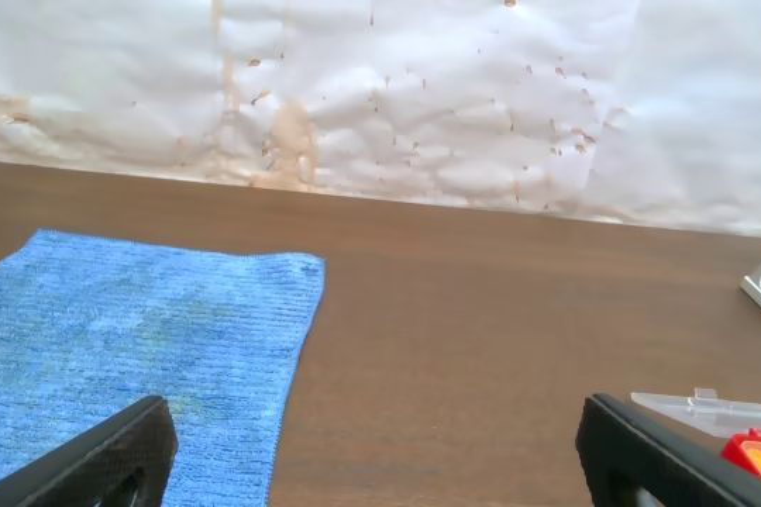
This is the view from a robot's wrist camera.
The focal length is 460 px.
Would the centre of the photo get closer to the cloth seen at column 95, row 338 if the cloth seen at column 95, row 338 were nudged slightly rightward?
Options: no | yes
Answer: yes
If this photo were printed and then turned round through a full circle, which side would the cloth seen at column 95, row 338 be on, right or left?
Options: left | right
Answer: left
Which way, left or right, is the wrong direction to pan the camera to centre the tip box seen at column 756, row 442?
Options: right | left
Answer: left
